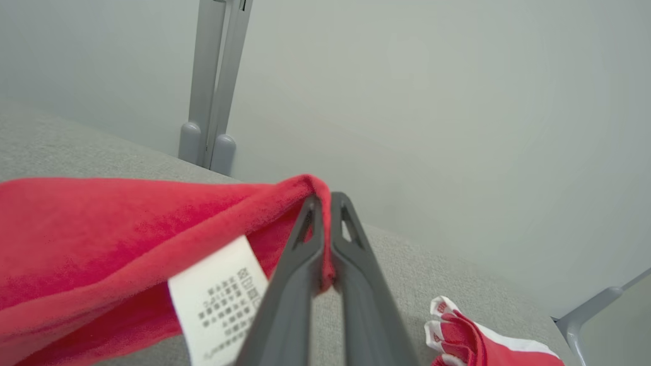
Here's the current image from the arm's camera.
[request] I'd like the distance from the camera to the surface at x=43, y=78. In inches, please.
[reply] It's roughly 22.0 inches from the lens.
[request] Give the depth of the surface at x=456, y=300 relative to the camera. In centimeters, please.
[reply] The surface at x=456, y=300 sits about 31.9 centimeters away.
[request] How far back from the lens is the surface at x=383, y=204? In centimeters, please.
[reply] It's about 66.0 centimeters away.
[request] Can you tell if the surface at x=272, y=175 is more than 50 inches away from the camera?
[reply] nope
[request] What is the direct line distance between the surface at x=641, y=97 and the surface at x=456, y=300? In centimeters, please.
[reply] My estimate is 47.7 centimeters.
